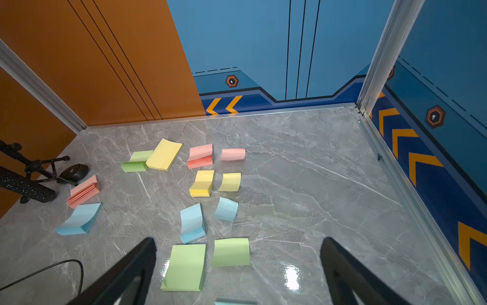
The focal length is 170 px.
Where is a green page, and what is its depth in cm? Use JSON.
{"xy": [183, 277], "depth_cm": 33.6}
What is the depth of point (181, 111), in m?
0.715
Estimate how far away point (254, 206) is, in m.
0.420
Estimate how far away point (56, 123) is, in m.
0.725
